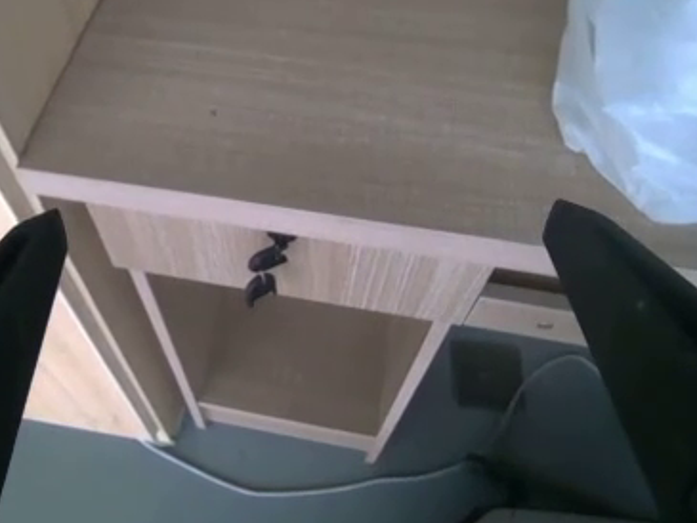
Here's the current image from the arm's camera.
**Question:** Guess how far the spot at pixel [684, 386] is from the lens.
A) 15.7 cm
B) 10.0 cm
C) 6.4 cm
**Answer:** B) 10.0 cm

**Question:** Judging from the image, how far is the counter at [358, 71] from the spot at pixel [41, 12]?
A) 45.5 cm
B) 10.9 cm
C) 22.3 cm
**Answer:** C) 22.3 cm

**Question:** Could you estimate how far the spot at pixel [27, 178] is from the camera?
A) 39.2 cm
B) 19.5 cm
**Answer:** A) 39.2 cm

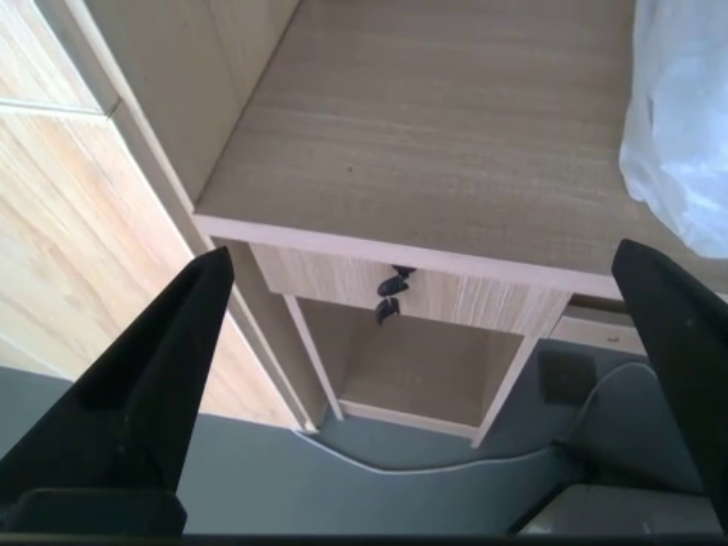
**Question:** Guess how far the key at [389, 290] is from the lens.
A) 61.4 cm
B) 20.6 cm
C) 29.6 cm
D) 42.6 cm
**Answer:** D) 42.6 cm

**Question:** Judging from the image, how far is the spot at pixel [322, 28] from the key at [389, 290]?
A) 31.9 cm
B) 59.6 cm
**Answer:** A) 31.9 cm

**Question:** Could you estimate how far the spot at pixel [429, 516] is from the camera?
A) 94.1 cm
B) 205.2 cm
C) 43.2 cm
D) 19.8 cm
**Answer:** A) 94.1 cm

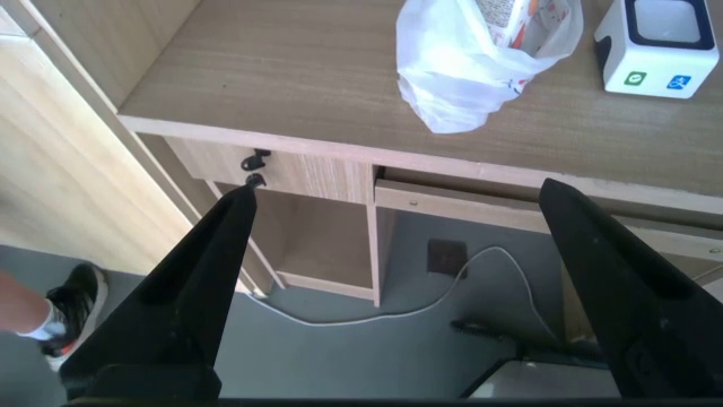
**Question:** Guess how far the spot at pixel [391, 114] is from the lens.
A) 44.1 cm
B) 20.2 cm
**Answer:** A) 44.1 cm

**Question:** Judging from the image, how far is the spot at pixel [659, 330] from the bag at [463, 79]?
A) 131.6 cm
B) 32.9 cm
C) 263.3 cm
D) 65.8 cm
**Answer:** B) 32.9 cm

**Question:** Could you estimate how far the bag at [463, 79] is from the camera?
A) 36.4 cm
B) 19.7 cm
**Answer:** A) 36.4 cm

